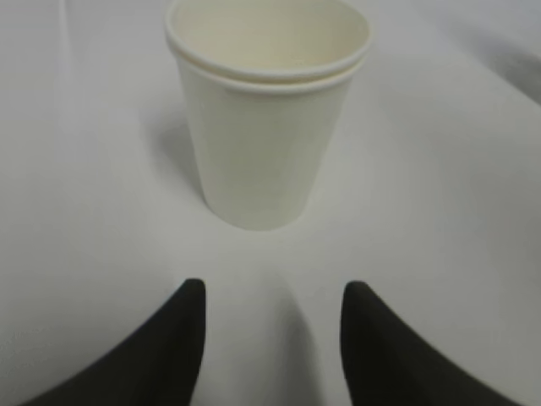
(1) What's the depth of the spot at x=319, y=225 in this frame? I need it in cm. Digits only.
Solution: 19.1
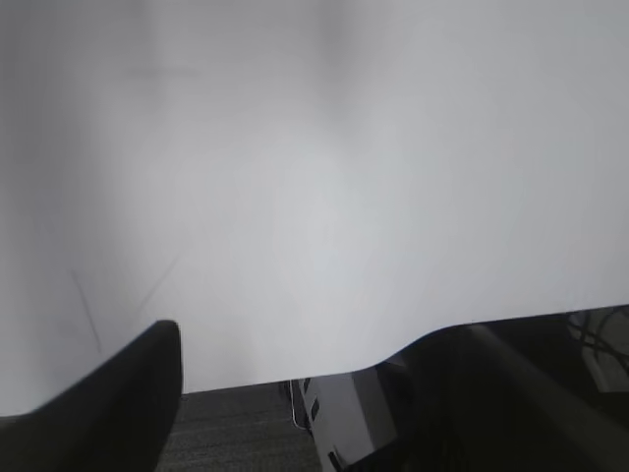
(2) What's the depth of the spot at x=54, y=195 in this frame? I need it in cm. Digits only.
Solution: 22.2
